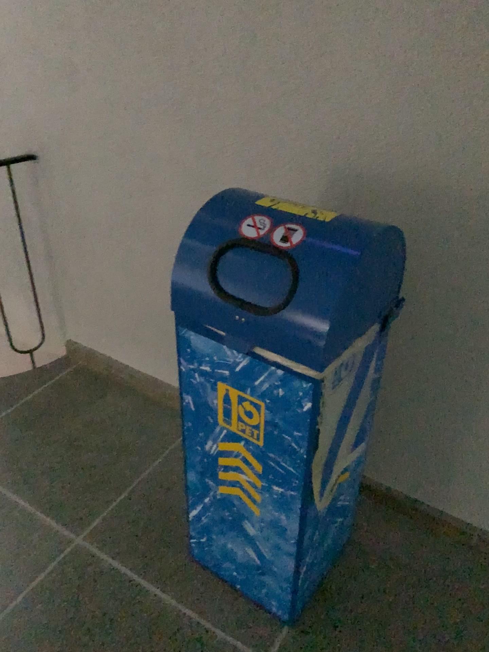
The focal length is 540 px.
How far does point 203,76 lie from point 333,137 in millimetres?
417

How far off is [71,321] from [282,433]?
1.58 meters

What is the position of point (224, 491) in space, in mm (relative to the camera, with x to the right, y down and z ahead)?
(-49, 441, 1384)

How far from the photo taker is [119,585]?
1565 mm

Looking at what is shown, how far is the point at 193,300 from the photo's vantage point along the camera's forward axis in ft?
3.69

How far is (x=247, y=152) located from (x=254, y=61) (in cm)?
24

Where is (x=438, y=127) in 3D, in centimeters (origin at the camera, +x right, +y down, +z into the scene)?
(44, -43, 123)

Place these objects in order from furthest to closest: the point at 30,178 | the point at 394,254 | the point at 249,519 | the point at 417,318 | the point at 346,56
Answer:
the point at 30,178
the point at 417,318
the point at 249,519
the point at 346,56
the point at 394,254

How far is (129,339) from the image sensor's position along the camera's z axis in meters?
2.25

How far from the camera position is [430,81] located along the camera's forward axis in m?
1.19

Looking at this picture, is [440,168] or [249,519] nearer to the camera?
[440,168]

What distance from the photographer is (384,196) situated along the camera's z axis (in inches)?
53.9

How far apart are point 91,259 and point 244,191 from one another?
3.52ft

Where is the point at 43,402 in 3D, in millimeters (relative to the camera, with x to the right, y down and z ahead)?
(-824, 344, 2230)

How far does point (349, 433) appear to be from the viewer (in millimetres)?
1320

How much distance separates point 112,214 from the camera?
1.96 m

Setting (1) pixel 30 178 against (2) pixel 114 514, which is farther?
(1) pixel 30 178

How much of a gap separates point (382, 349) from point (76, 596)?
3.62ft

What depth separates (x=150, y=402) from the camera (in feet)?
7.35

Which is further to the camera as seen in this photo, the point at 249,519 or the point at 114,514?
the point at 114,514

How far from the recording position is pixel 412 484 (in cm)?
175

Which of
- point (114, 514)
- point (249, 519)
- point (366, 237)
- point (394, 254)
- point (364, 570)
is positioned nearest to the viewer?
point (366, 237)

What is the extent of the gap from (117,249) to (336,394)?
1201mm
